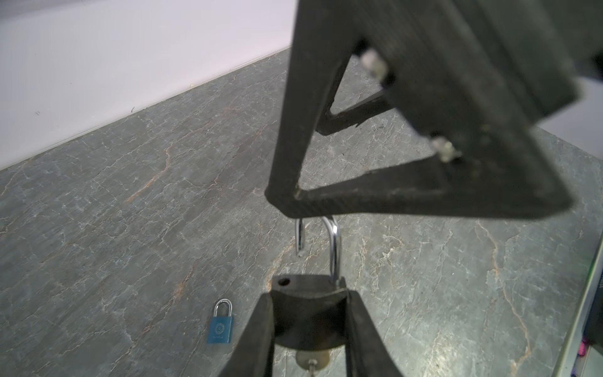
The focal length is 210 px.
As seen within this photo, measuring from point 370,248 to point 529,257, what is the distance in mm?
225

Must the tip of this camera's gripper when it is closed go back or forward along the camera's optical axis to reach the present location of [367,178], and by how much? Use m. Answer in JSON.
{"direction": "back", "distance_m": 0.026}

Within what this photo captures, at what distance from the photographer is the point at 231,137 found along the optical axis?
405 millimetres

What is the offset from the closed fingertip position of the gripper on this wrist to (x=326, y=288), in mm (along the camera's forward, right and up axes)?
(-6, 10, 11)

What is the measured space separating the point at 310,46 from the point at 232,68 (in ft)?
1.87

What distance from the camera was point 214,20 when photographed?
1.527 ft

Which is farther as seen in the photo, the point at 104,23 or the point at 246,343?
the point at 104,23

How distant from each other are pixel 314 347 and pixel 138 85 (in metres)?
0.56

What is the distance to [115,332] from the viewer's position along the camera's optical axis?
9.60 inches

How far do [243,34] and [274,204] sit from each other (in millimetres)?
578

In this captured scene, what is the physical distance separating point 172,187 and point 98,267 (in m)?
0.13

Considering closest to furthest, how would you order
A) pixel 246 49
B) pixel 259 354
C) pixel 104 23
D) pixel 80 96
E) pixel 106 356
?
pixel 259 354 → pixel 106 356 → pixel 104 23 → pixel 80 96 → pixel 246 49

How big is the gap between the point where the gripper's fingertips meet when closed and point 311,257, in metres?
0.20

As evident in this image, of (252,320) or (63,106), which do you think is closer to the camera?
(252,320)

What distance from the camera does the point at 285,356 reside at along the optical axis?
0.24m

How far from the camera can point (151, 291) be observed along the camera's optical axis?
0.875ft

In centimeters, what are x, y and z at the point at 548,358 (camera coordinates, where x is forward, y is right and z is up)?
(24.0, 27.6, -18.3)

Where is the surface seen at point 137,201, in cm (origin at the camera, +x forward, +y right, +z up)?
(33.1, -26.3, -2.3)

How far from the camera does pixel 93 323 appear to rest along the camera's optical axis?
0.25 m

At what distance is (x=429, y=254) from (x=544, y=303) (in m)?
0.14

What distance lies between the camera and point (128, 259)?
28.6 centimetres

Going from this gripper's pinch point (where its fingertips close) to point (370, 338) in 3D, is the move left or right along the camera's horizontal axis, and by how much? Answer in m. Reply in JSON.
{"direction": "right", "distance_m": 0.021}

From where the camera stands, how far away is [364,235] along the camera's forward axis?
31.0cm

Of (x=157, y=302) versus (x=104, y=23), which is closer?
(x=157, y=302)

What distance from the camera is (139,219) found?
0.32m

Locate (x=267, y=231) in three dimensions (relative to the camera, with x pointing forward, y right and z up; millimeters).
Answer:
(310, -55, -63)

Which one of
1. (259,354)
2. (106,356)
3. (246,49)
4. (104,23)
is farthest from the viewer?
(246,49)
